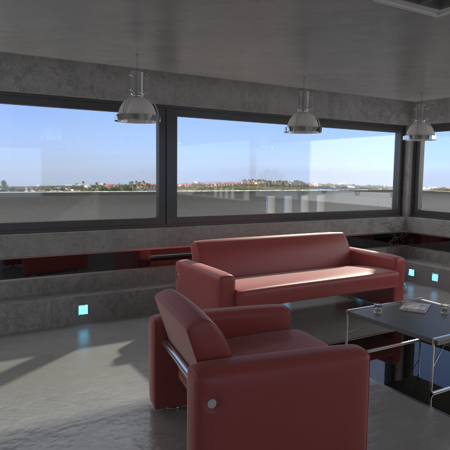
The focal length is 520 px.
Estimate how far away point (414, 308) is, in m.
4.83
